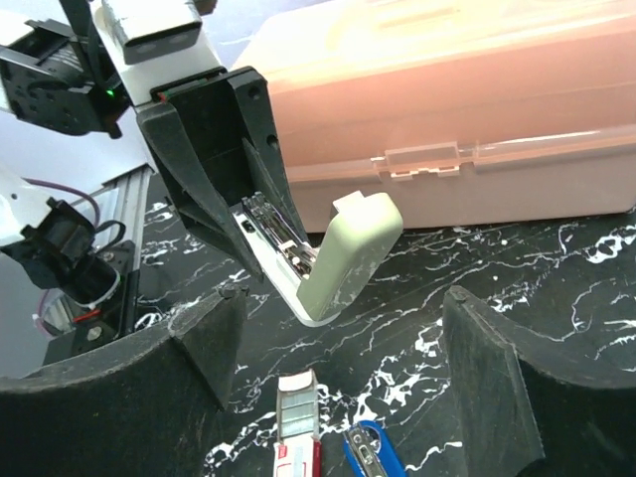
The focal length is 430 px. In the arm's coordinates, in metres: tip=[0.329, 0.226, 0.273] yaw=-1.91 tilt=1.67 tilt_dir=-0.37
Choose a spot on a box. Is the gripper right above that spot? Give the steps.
Box: at (482, 108)
Where the gripper would land: below the picture
Offset right in the picture ≈ 0.094 m
Offset up in the picture ≈ 0.254 m
Picture right, in the arm's axes = (cos(yaw), sin(yaw)) = (cos(-1.91), sin(-1.91)) = (-0.333, -0.943)
Picture up, in the arm's axes = (-sin(yaw), cos(yaw)) = (0.943, -0.333)
Move = offset right * picture right + offset up * picture up = 0.094 * (-0.333, -0.943) + 0.254 * (0.943, -0.333) = (0.208, -0.173) m
Target = tip + move = (0.329, 0.226) + (0.208, -0.173) = (0.537, 0.053) m
Length of the move = sqrt(0.208^2 + (-0.173)^2) = 0.271 m
Lined up (within 0.02 m)? 0.271 >= 0.02, so no
